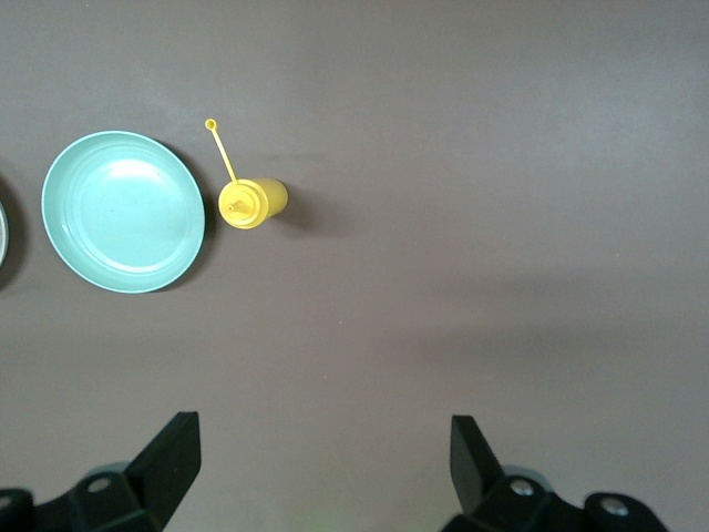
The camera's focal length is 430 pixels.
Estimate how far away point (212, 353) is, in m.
0.588
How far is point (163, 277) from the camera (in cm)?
54.7
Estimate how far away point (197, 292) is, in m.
0.570
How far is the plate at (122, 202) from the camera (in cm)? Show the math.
Actual size ~ 19.8 cm
Opposite edges: (42, 212), (204, 212)
Size in pixels = 204 - 42 = 162 px
Depth = focal length * actual size / size in pixels = 430 * 19.8 / 162 = 52.6 cm
